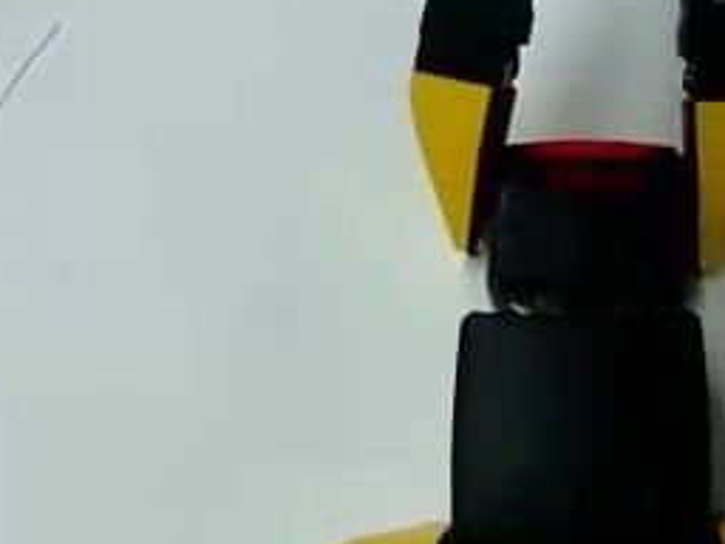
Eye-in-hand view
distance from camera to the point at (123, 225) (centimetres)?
22.4 cm
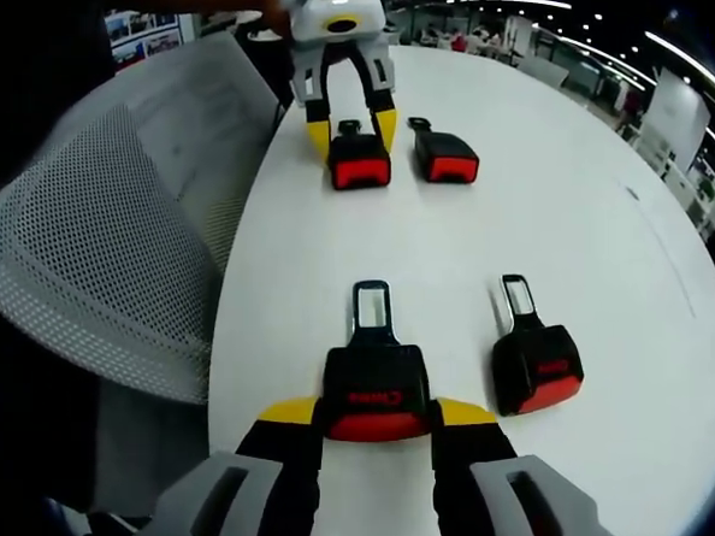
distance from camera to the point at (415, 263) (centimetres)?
17.6 cm
